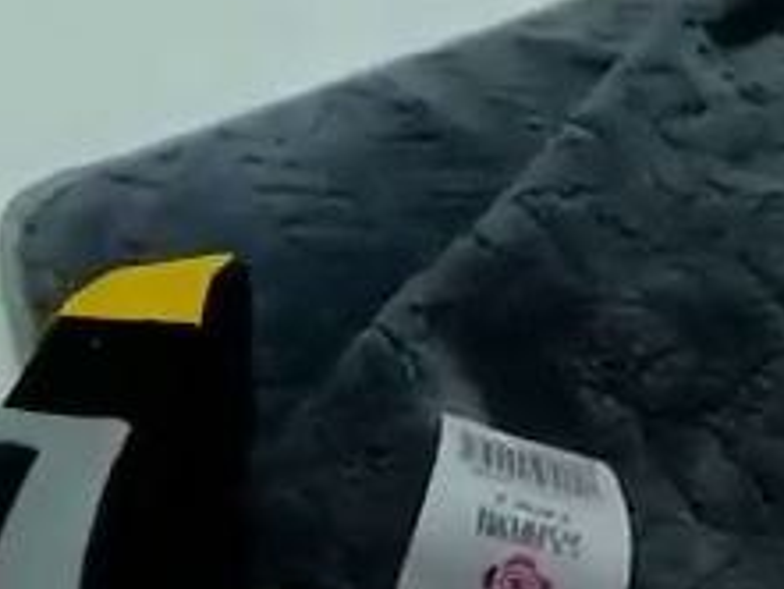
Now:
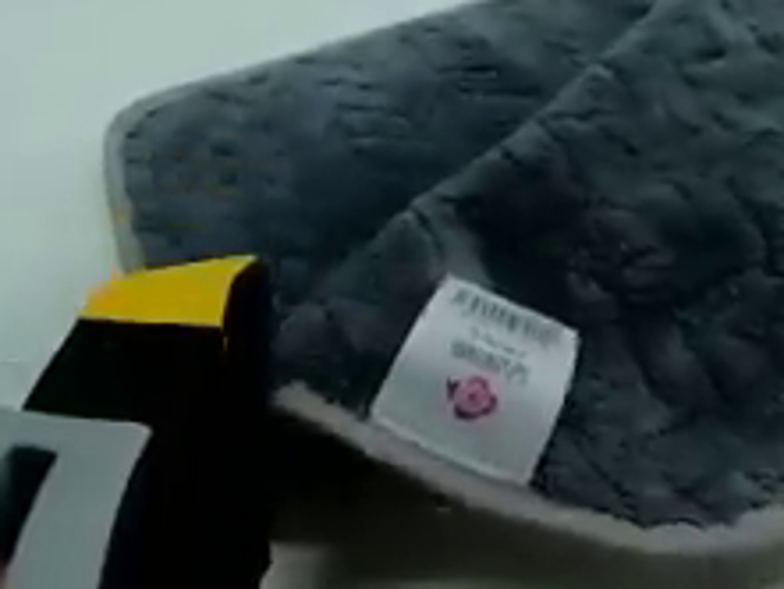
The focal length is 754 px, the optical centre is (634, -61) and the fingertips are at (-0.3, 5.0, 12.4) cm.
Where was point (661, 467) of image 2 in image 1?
out of view
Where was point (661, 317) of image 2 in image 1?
[688, 425]
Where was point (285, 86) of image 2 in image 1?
[199, 165]
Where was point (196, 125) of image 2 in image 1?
[100, 214]
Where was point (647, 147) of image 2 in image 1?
[645, 226]
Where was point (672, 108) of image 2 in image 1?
[659, 174]
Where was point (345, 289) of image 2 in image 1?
[317, 450]
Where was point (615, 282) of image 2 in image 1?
[633, 393]
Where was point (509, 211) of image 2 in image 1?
[496, 315]
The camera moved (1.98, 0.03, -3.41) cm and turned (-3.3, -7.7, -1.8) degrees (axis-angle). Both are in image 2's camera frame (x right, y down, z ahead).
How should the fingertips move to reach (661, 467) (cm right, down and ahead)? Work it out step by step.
Match in image 1: out of view, so can't triangulate
Estimated depth ≈ 12.6 cm
Right of the camera ≈ 0.5 cm
Down from the camera ≈ 10.7 cm
Offset = (right, down, depth) - fingertips = (0.5, 10.7, 12.6) - (-0.3, 5.0, 12.4) = (0.8, 5.7, 0.2) cm
Would closing now pinch that exact spot? no
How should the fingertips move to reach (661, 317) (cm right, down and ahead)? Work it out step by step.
Match in image 1: (688, 425)
Lens distortion: significant, but it mostly cancels in the depth
With the camera's turn undone = (688, 425) rotated by (3.3, 7.7, 1.8) degrees = (773, 376)
Shift in x = 773 - 661 = 112 px
Pixels from centre = 773 - 634 = 139 px
Depth = (focal length · move right - pixels from centre · move ahead) / shift = (754 · 1.98 - 139 · (-3.41)) / 112 = (1492.92 - (-473.99)) / 112 = 1966.91 / 112 = 17.6 cm
Right of the camera ≈ 0.7 cm
Down from the camera ≈ 9.7 cm
Offset = (right, down, depth) - fingertips = (0.7, 9.7, 17.6) - (-0.3, 5.0, 12.4) = (1.0, 4.7, 5.2) cm
Would closing now pinch that exact spot? no
